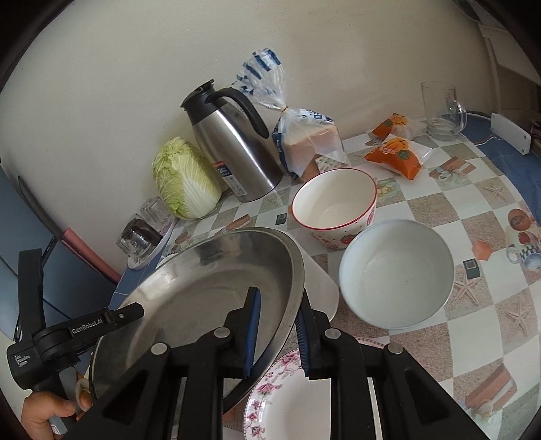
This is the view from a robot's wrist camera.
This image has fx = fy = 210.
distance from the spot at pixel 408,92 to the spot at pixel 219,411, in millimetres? 595 millimetres
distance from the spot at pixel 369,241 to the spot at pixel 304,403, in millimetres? 184 millimetres
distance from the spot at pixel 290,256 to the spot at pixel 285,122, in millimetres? 294 millimetres
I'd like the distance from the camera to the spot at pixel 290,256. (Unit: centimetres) 14.2 centimetres
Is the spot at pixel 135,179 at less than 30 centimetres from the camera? nope
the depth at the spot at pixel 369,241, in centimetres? 20.3 centimetres
